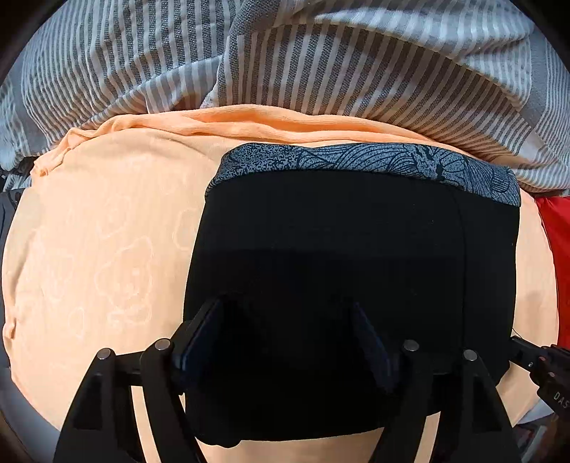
<question>From the camera's point of view, is the spot at pixel (295, 398) or the grey-and-white striped blanket located at (320, 64) farther away?
[A] the spot at pixel (295, 398)
[B] the grey-and-white striped blanket located at (320, 64)</question>
<answer>B</answer>
<question>What is the direct line distance between the spot at pixel (152, 180) and the peach towel located at (99, 249)?
[A] 0.95 meters
[B] 0.20 meters
[C] 0.09 meters
[D] 0.43 meters</question>
<answer>C</answer>
<question>The spot at pixel (263, 399) and the peach towel located at (99, 249): which is further from the camera?
[A] the spot at pixel (263, 399)
[B] the peach towel located at (99, 249)</question>
<answer>B</answer>
<question>I'd like to know which is nearer the camera: the spot at pixel (221, 384) or the spot at pixel (152, 180).
[A] the spot at pixel (221, 384)
[B] the spot at pixel (152, 180)</question>
<answer>A</answer>
<question>How far into the scene is the spot at pixel (412, 220), counting from the camera?
[A] 0.23 meters
[B] 0.45 meters
[C] 0.12 meters</question>
<answer>C</answer>
<question>what depth is the spot at pixel (289, 319) at
[A] 0.06 meters
[B] 0.11 meters</question>
<answer>B</answer>
